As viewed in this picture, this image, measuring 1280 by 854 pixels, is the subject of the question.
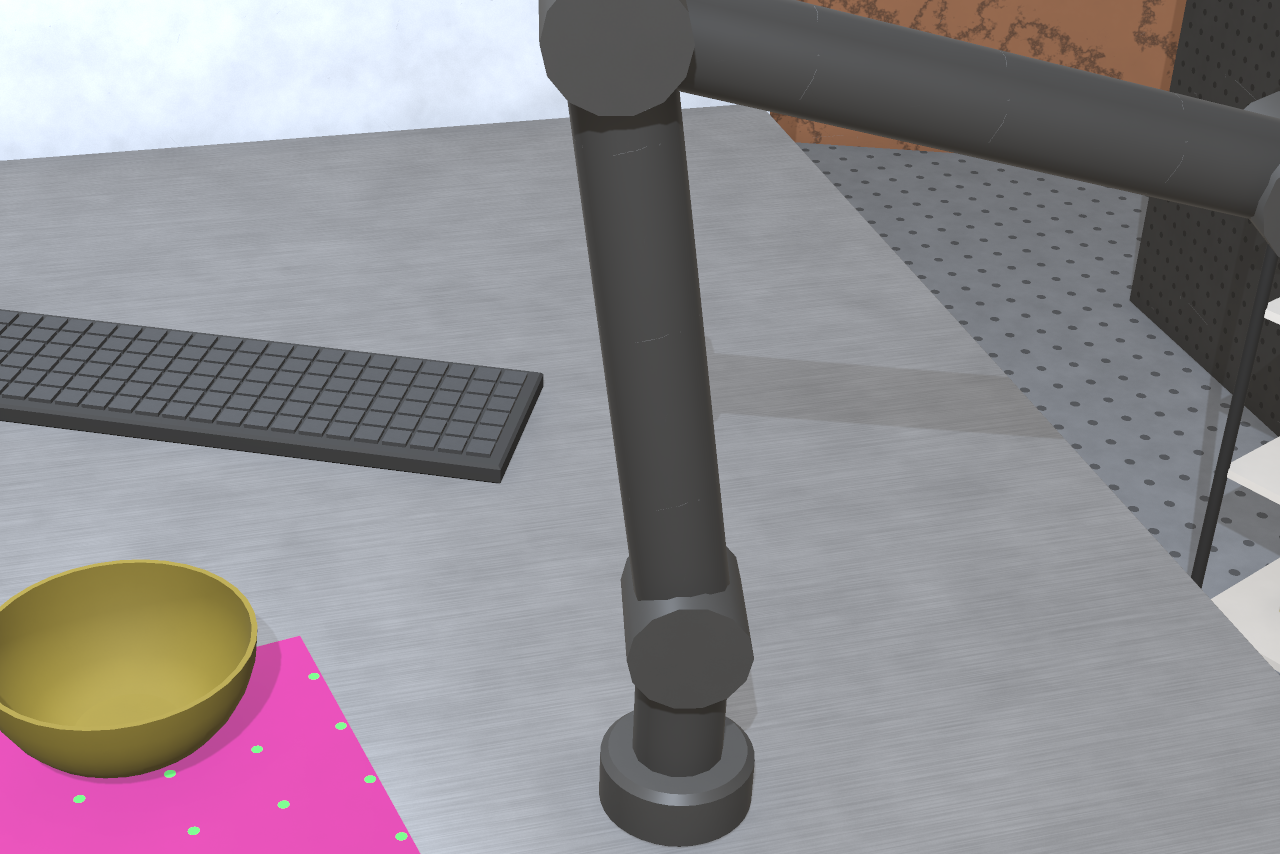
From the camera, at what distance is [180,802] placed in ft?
3.152

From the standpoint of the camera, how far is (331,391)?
1.295 m

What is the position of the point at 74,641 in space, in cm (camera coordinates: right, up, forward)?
(-30.9, -11.7, 102.8)

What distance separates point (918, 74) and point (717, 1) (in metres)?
0.091

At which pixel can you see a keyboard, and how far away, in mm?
[264,396], 1284 mm

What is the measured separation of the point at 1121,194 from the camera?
11.399ft

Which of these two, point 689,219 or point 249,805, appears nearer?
point 689,219

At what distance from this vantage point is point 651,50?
73.5 cm

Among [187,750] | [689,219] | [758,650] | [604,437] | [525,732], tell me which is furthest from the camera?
[604,437]

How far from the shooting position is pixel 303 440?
1242 mm

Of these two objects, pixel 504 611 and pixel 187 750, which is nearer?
pixel 187 750

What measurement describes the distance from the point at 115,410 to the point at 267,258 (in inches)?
10.73

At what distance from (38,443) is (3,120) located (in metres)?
0.490

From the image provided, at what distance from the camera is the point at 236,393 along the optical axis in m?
1.291

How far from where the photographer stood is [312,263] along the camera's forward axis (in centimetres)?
149.6

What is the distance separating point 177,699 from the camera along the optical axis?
102.2 cm

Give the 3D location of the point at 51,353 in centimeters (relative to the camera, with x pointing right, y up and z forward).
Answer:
(-41.4, 5.2, 132.3)

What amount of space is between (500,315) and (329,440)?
233 millimetres
